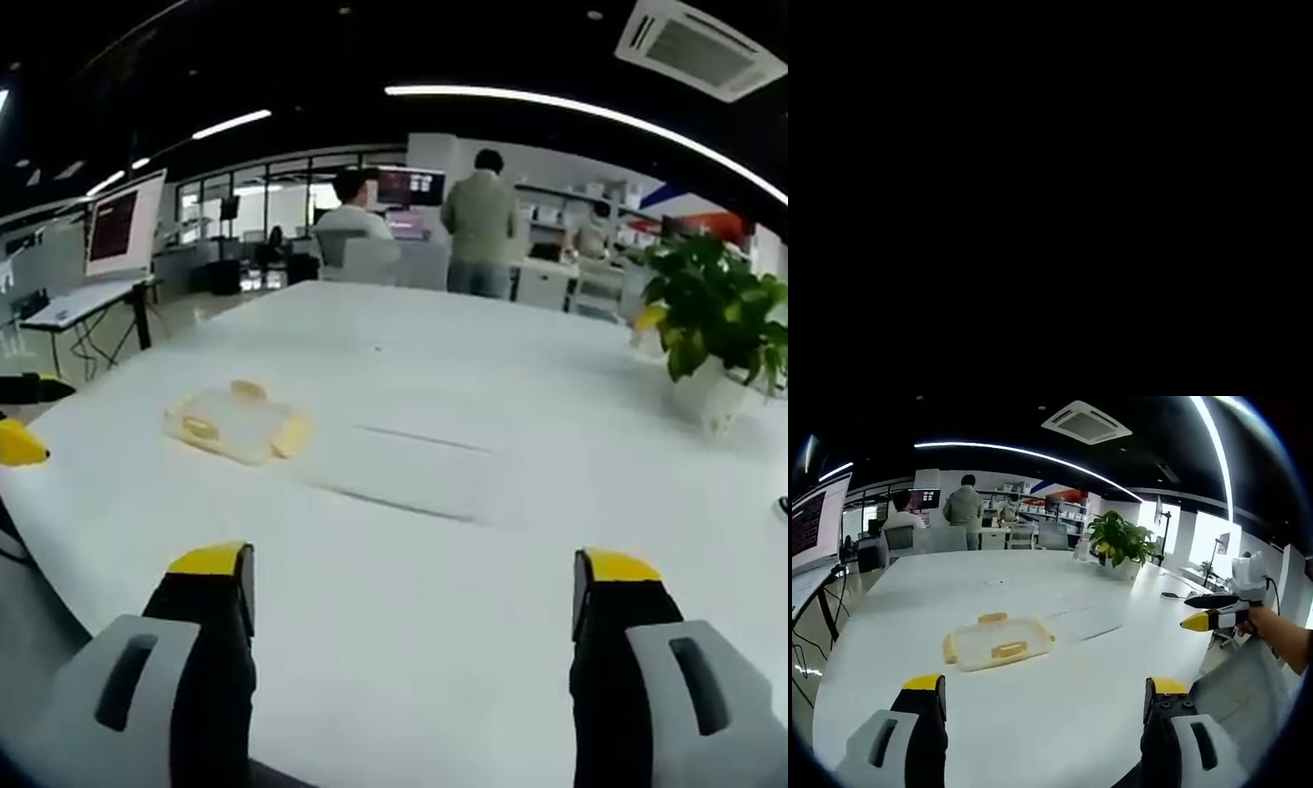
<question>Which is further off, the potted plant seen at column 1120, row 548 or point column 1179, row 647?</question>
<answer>The potted plant seen at column 1120, row 548 is more distant.</answer>
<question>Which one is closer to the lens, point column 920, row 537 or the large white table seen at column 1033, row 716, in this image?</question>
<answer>The closer one is the large white table seen at column 1033, row 716.</answer>
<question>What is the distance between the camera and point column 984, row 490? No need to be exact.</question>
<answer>It's roughly 446 cm from the lens.</answer>
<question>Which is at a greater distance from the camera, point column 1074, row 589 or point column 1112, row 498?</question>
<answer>It would be point column 1112, row 498.</answer>
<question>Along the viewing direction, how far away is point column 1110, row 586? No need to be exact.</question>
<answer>72 cm or so.</answer>
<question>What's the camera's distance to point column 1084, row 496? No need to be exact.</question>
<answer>Approximately 616 cm.</answer>
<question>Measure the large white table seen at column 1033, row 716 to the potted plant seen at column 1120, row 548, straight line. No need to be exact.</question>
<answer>Just about 77 cm.</answer>
